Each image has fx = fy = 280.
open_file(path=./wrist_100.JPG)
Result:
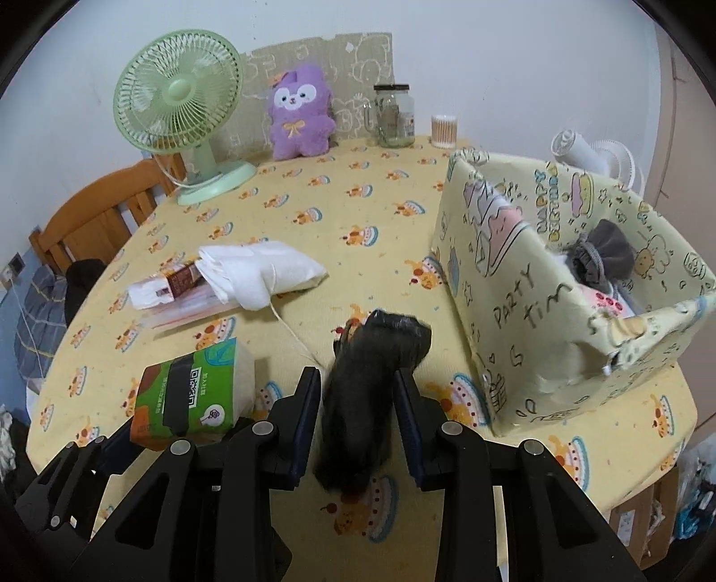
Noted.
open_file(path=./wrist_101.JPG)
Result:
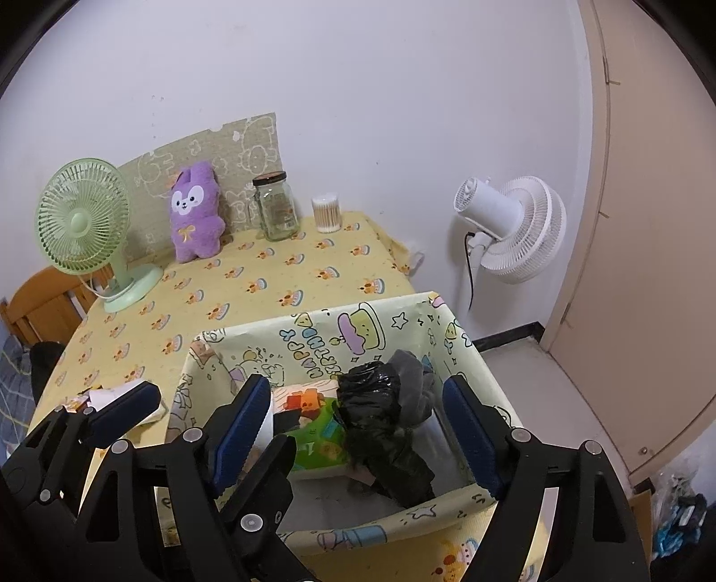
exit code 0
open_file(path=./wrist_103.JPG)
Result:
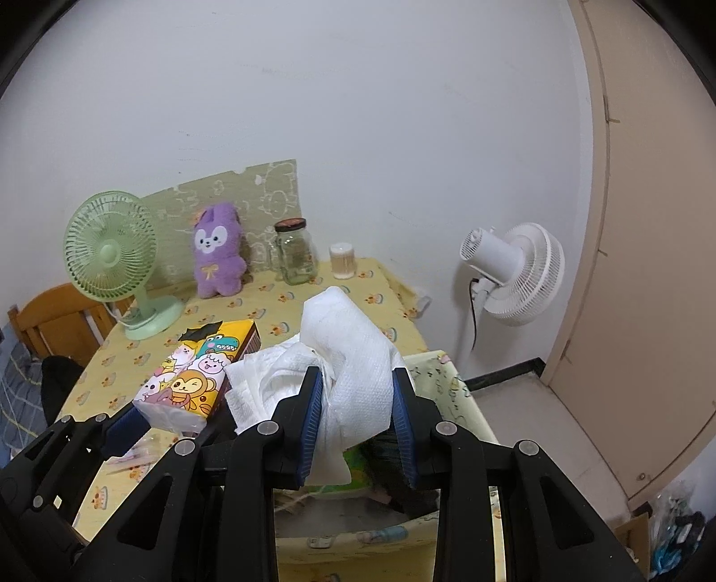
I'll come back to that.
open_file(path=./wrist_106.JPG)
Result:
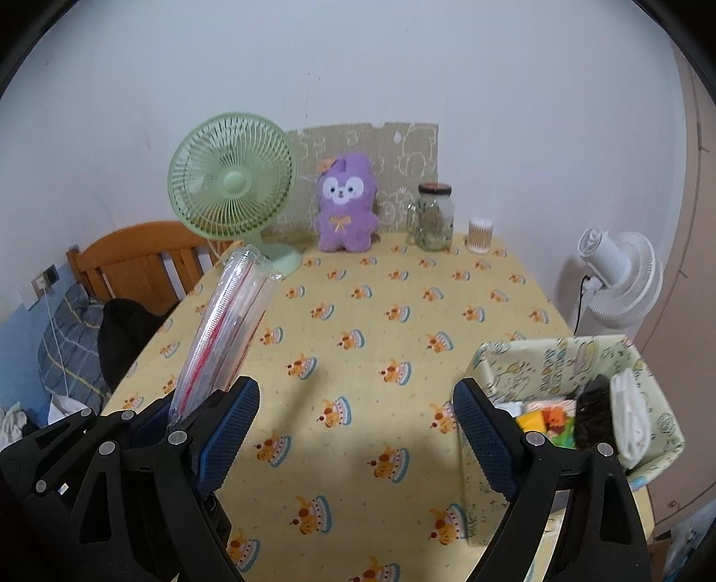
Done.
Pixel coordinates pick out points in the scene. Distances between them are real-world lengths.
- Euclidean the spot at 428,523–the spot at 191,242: 83.8 centimetres
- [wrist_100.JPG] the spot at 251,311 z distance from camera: 21.2 centimetres
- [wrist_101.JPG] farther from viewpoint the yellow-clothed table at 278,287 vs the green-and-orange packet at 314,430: The yellow-clothed table
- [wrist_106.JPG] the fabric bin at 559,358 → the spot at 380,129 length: 57.5 centimetres
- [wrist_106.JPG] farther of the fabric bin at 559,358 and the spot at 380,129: The spot at 380,129
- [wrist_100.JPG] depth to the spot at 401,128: 46.4 centimetres
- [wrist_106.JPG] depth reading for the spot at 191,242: 69.3 centimetres
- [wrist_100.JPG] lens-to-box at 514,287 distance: 9.6 centimetres
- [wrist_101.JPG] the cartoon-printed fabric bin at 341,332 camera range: 20.6 centimetres
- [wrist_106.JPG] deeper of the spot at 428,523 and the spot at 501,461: The spot at 428,523
